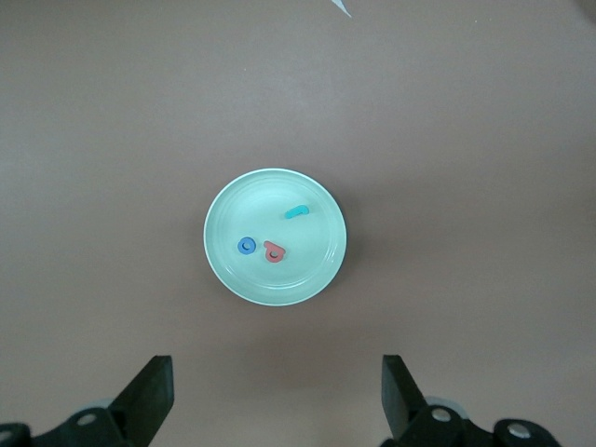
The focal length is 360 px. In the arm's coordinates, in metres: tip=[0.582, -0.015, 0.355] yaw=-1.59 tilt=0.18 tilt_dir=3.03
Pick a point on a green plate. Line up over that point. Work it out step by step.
Green plate: pixel (277, 207)
Spot straight below the gripper: (297, 204)
Gap right in the image ≈ -0.028 m
Gap up in the image ≈ -0.004 m
Image right, in the arm's axes = (cos(yaw), sin(yaw)) = (cos(-1.59), sin(-1.59)) = (-0.019, -1.000)
Image up, in the arm's axes = (-sin(yaw), cos(yaw)) = (1.000, -0.019)
Move = gap right * image right + gap up * image up = -0.028 * (-0.019, -1.000) + (-0.004) * (1.000, -0.019) = (-0.003, 0.028) m
Goal = tip + move = (0.582, -0.015) + (-0.003, 0.028) = (0.579, 0.013) m
Length of the move = sqrt((-0.003)^2 + 0.028^2) = 0.028 m
Lined up to begin with (within 0.02 m)? 0.028 >= 0.02, so no
